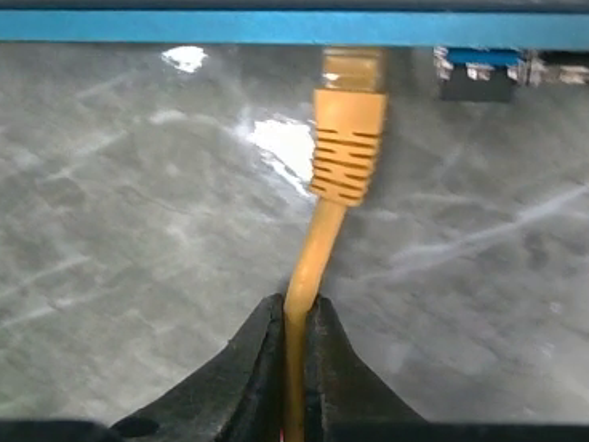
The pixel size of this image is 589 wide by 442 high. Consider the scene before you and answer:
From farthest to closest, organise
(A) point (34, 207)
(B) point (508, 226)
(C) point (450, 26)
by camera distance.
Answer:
(A) point (34, 207) > (B) point (508, 226) > (C) point (450, 26)

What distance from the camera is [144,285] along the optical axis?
6.28 inches

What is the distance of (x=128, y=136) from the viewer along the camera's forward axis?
151mm

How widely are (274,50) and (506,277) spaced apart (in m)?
0.07

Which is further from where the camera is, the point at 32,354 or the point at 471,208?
the point at 32,354

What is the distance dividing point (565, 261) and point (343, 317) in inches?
2.04

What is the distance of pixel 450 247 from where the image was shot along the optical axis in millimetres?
140

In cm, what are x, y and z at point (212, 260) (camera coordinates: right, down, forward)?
(-2.0, 1.0, 15.4)

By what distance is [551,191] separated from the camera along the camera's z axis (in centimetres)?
13.3

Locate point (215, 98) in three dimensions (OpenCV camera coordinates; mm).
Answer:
(-18, -28, 144)

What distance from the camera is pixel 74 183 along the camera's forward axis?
15.7 cm

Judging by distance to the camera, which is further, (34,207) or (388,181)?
(34,207)

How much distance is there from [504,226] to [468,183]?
0.50 inches

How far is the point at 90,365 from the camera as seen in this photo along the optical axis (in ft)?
0.55

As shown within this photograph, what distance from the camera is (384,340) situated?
0.15 m

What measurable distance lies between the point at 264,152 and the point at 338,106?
0.087 feet

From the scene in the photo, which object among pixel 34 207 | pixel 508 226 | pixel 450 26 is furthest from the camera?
pixel 34 207

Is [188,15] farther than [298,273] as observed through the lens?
No

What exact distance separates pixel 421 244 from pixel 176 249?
0.06m

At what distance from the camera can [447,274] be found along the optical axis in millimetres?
142

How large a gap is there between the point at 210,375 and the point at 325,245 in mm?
50

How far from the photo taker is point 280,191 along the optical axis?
0.15 meters

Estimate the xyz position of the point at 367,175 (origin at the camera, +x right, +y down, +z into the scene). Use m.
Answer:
(0.015, -0.009, 0.128)
